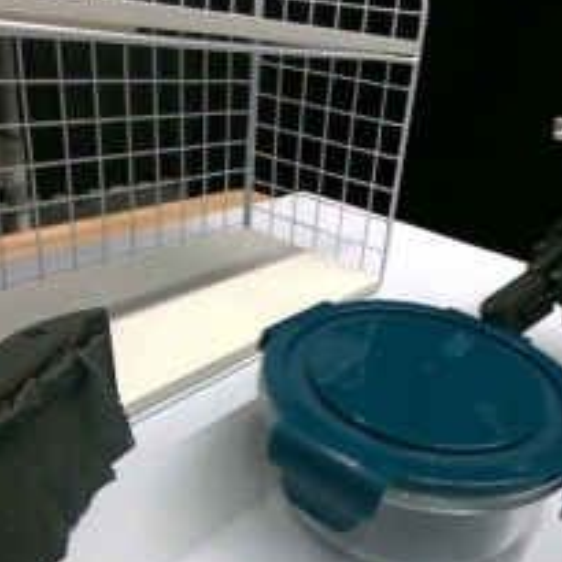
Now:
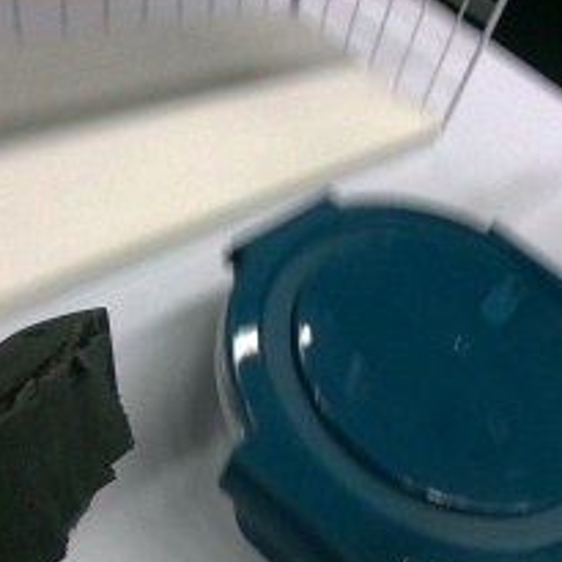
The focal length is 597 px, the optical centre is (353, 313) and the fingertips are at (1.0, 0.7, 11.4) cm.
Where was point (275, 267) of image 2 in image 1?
[293, 340]
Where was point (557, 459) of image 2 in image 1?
[511, 420]
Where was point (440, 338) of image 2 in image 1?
[416, 367]
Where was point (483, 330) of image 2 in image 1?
[447, 360]
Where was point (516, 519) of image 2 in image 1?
[487, 454]
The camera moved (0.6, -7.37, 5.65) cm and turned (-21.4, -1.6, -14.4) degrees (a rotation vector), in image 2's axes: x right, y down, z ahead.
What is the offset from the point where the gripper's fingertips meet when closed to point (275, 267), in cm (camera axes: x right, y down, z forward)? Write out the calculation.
Same point in image 1: (293, 340)
Lens distortion: small
Corrected for the turn = (293, 340) rotated by (21.4, 1.6, 14.4) degrees = (331, 97)
Disparity in y = 97 - 267 = -170 px
Pixels from centre = 97 - 313 = -216 px
Depth = (focal length * move down - pixels from centre * move ahead) / disparity = (597 * (-7.37) - (-216) * 5.65) / (-170) = (-4399.89 - (-1220.4)) / (-170) = -3179.49 / (-170) = 18.7 cm
Right of the camera = (x - centre x) * depth / focal length = (275 - 353) * 18.7 / 597 = -2.4 cm
Down from the camera = (y - centre y) * depth / focal length = (267 - 313) * 18.7 / 597 = -1.4 cm
From the fingertips = (right, down, depth) - fingertips = (-2.4, -1.4, 18.7) - (1.0, 0.7, 11.4) = (-3.4, -2.1, 7.3) cm
Between the fingers? no
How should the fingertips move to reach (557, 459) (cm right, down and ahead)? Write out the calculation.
Same point in image 1: (511, 420)
Lens distortion: small
Corrected for the turn = (511, 420) rotated by (21.4, 1.6, 14.4) degrees = (524, 235)
Disparity in y = 235 - 459 = -224 px
Pixels from centre = 235 - 313 = -78 px
Depth = (focal length * move down - pixels from centre * move ahead) / disparity = (597 * (-7.37) - (-78) * 5.65) / (-224) = (-4399.89 - (-440.7)) / (-224) = -3959.19 / (-224) = 17.7 cm
Right of the camera = (x - centre x) * depth / focal length = (557 - 353) * 17.7 / 597 = 6.0 cm
Down from the camera = (y - centre y) * depth / focal length = (459 - 313) * 17.7 / 597 = 4.3 cm
From the fingertips = (right, down, depth) - fingertips = (6.0, 4.3, 17.7) - (1.0, 0.7, 11.4) = (5.0, 3.6, 6.3) cm
Between the fingers? no
